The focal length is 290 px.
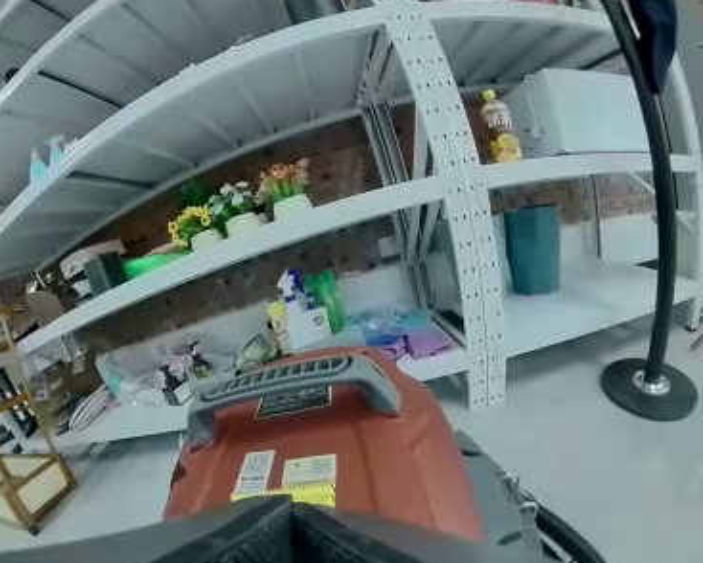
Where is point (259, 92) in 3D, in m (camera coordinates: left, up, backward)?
(0.239, 0.557, -0.782)

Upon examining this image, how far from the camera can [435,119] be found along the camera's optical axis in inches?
24.75

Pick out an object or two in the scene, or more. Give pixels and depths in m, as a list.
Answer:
- grey handle [297, 378]: 0.158 m
- yellow label [305, 481]: 0.132 m

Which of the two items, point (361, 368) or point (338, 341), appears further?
point (338, 341)

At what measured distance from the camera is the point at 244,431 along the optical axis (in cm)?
17.4

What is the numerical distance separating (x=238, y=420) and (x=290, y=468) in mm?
65

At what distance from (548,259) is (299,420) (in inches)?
40.52

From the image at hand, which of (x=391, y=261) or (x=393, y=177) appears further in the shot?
(x=391, y=261)

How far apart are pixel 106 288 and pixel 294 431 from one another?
2.723 ft

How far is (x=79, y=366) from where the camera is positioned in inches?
38.42

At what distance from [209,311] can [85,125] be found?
3.541 ft

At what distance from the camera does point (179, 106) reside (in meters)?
0.665

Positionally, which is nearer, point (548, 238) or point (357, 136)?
point (548, 238)

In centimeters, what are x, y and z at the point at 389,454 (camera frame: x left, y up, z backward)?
(-2.4, -9.3, -14.1)

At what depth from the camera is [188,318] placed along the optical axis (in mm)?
1327

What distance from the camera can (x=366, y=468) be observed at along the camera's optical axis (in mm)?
135

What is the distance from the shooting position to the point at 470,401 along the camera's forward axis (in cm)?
73.8

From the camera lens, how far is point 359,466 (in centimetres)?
13.7
